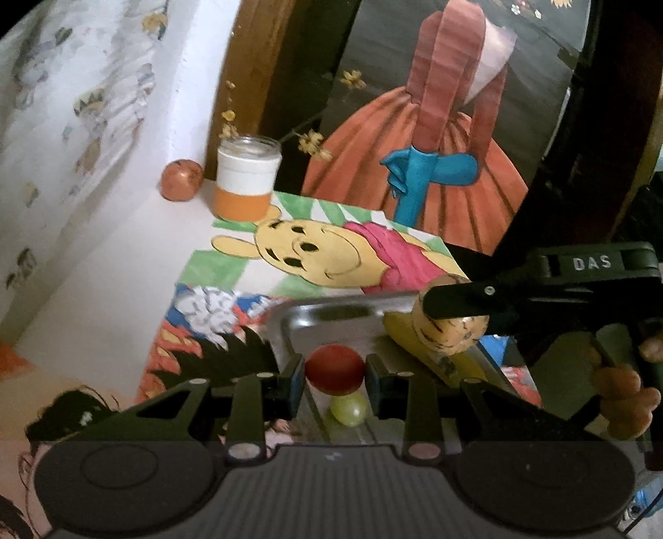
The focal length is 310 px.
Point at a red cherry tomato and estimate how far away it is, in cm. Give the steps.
Position in the image: (335, 369)
Endpoints: (335, 344), (335, 395)
Span in pixels = 395 - 344 = 51 px
Physical span ≈ 2.7 cm
Distance = focal length * physical span / span in pixels = 310 * 2.7 / 51 = 16.4 cm
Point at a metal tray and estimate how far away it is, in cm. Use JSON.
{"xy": [351, 321], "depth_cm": 29.6}
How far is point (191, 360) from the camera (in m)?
0.208
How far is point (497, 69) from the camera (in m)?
0.520
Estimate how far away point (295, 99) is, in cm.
57.2
